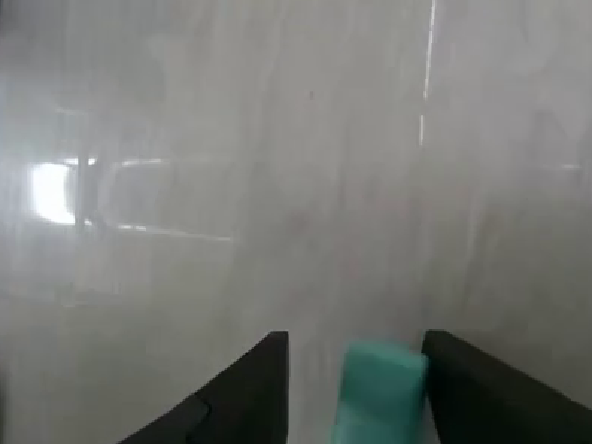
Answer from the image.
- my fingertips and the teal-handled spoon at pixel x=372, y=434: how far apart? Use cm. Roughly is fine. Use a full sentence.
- From the fingertips, the distance to the teal-handled spoon at pixel x=372, y=434 comes to 2 cm.
